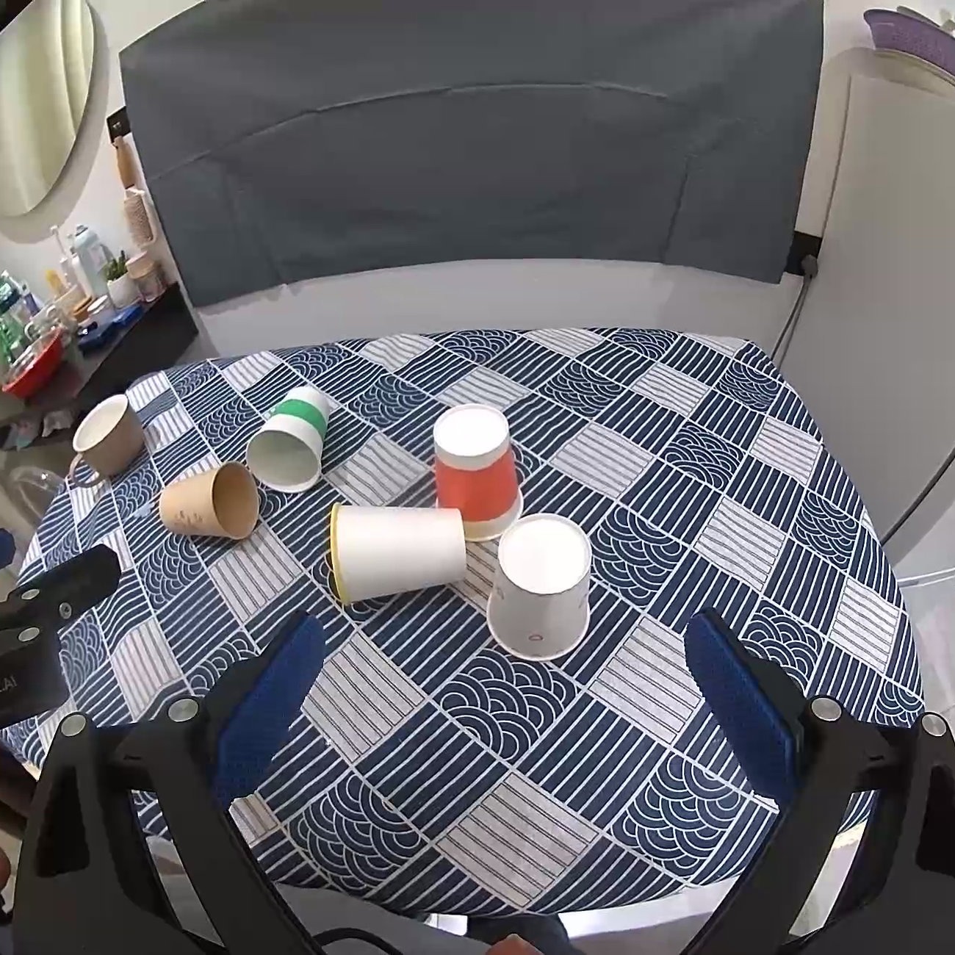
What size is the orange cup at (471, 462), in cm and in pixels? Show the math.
Physical size ≈ 10.5 cm
Edges: (461, 406), (487, 539)
Size in pixels = √((487 − 461)² + (539 − 406)²) = 136 px
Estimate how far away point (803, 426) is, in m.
0.432
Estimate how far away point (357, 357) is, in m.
0.529
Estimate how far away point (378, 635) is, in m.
0.308
